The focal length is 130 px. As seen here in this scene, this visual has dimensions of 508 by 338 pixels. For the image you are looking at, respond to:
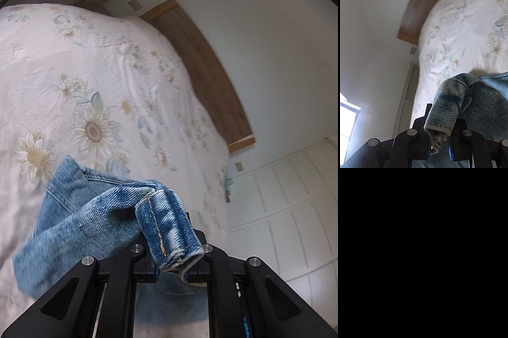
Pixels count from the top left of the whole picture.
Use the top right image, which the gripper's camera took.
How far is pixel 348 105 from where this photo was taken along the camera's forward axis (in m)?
1.554

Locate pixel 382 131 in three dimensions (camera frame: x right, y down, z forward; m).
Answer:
(-0.553, 0.621, 1.521)

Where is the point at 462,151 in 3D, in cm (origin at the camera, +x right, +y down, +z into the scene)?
(2.2, 4.2, 6.8)

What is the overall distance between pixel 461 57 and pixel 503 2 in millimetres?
299

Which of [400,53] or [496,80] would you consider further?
[400,53]

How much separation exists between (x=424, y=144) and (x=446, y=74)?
1.968 ft

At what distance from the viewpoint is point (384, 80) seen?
6.057 ft

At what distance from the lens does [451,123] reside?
79 mm

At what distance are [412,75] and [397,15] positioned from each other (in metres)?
0.978

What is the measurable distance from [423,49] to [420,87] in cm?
44.0

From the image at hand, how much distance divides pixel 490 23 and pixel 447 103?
423 mm

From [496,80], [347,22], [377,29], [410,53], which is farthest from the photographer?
[410,53]

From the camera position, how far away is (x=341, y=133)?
55.37 inches

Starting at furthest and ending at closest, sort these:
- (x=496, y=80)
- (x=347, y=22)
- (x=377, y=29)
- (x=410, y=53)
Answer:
1. (x=410, y=53)
2. (x=377, y=29)
3. (x=347, y=22)
4. (x=496, y=80)

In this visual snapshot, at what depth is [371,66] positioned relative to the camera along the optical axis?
1.861m

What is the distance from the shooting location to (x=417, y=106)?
107.0 centimetres

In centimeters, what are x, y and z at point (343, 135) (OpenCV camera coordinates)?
(-113.6, 73.3, 140.4)

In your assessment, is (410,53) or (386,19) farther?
(410,53)

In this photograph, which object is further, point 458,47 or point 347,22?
point 347,22

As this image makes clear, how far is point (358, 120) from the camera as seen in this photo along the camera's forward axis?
1.475 meters

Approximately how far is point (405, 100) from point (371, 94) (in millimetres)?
499

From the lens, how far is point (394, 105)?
1739 millimetres

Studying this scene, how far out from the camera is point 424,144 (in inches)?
2.96
